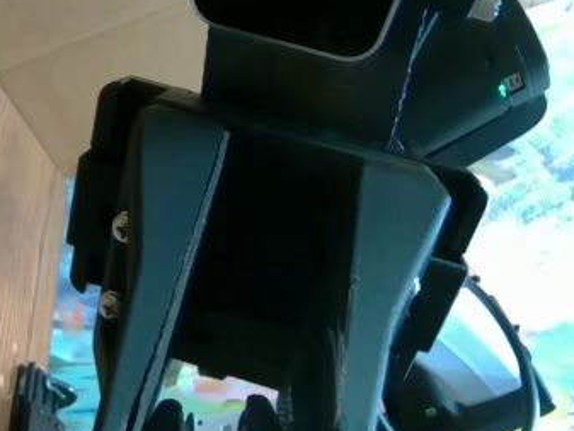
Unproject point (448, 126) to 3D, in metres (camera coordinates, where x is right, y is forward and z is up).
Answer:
(0.055, 0.205, 0.031)

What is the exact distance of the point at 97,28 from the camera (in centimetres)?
75.3

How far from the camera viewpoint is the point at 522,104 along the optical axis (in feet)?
0.704

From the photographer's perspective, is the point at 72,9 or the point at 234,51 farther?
the point at 72,9

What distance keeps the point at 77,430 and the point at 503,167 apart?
40.19 inches

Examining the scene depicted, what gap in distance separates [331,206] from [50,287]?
0.675m

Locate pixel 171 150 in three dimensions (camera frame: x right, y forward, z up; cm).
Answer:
(-2.4, 11.1, 1.3)

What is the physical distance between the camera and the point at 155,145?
0.365 feet

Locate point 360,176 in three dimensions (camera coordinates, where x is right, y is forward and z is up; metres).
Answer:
(0.015, 0.124, 0.008)

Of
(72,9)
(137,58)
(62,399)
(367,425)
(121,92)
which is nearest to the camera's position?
(367,425)

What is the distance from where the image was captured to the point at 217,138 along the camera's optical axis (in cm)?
11.8

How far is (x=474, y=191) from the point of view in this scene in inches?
5.75

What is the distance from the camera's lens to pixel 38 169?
2.604ft

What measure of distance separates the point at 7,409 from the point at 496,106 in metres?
0.545

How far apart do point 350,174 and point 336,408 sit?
2.26 inches

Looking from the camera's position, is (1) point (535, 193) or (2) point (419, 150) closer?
(2) point (419, 150)

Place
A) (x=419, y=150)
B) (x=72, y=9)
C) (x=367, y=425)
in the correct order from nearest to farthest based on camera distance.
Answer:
(x=367, y=425) < (x=419, y=150) < (x=72, y=9)

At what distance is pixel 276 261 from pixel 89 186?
0.056 m

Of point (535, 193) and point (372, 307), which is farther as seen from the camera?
point (535, 193)

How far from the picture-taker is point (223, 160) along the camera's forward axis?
115 mm

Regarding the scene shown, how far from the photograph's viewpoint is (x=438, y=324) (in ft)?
0.530

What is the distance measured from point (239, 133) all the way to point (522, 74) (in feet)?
0.389

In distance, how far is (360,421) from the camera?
3.20 inches
